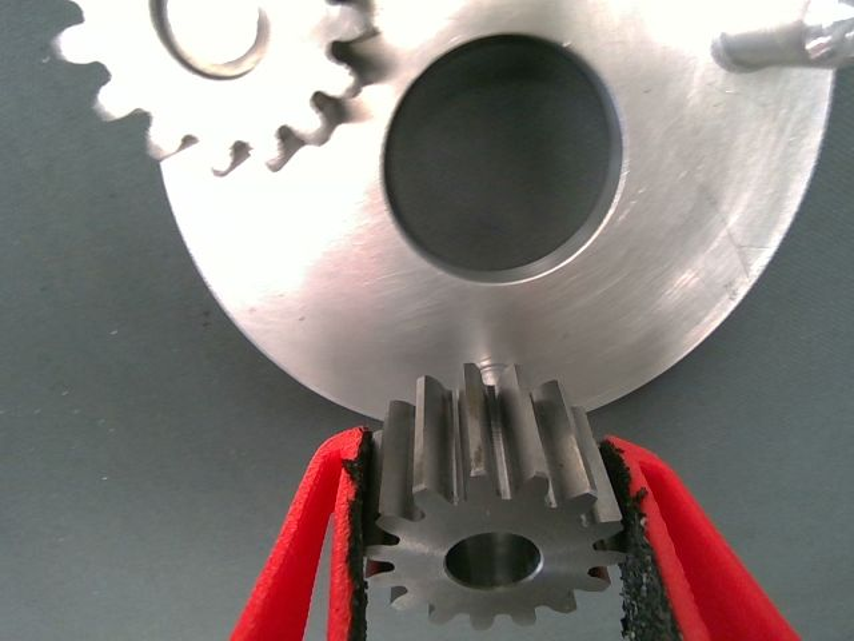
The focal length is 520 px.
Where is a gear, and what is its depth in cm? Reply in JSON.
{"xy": [497, 508], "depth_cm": 7.6}
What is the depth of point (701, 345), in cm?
13.7
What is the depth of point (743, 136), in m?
0.106
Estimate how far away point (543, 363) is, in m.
0.128
